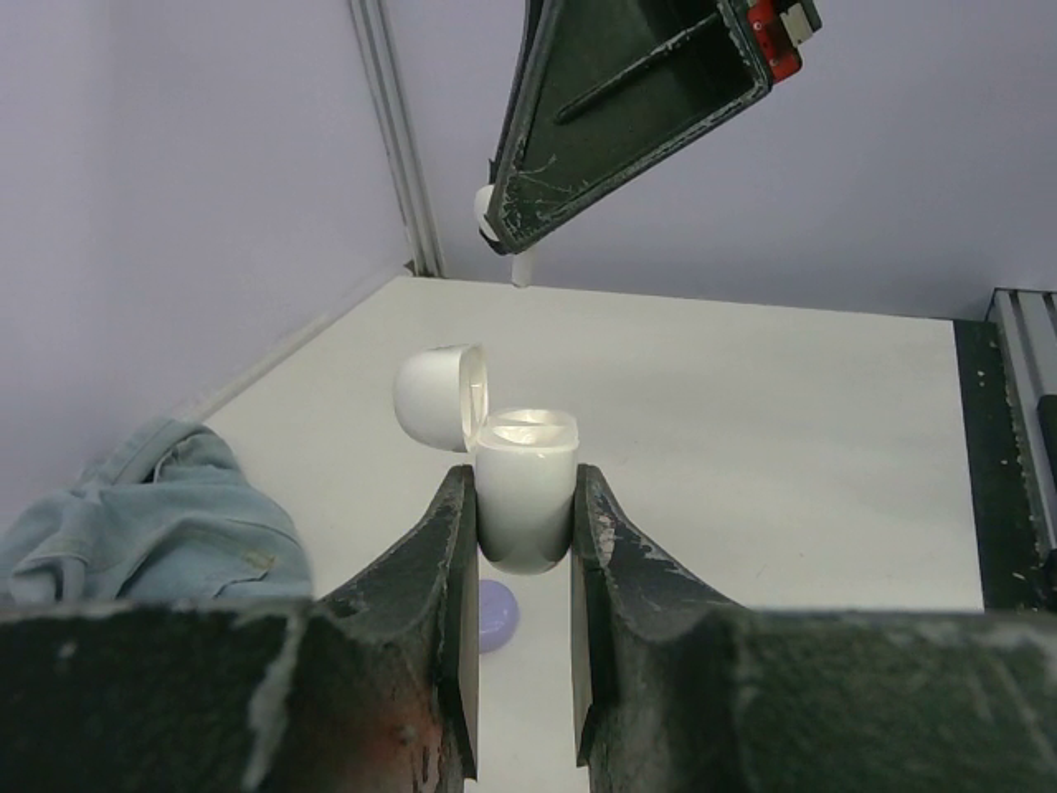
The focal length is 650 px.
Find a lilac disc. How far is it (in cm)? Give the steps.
Location: (497, 610)
Edge pixels: (498, 582), (498, 648)
Size in pixels = 648 - 582 = 66 px
Physical size ≈ 4.1 cm
Depth = focal length × physical size / size in pixels = 650 × 4.1 / 66 = 40.4 cm
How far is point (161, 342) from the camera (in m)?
0.631
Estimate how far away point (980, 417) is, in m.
0.536
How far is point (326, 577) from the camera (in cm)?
47.4
